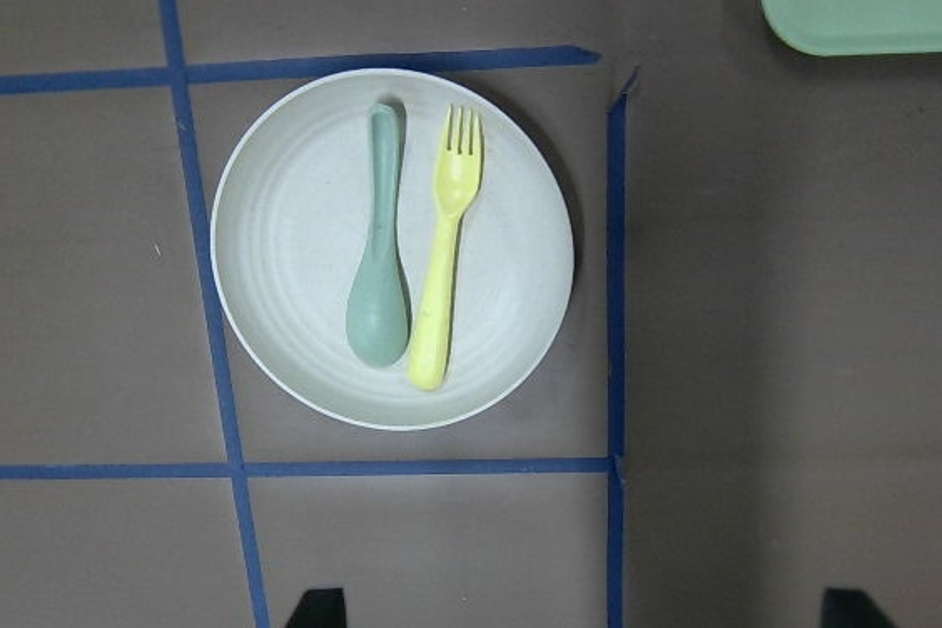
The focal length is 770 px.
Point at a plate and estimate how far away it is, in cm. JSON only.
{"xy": [291, 207], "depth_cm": 44.4}
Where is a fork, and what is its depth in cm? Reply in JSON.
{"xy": [458, 166], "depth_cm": 42.6}
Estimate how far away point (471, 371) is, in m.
0.46
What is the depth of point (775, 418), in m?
0.47
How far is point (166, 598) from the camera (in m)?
0.53
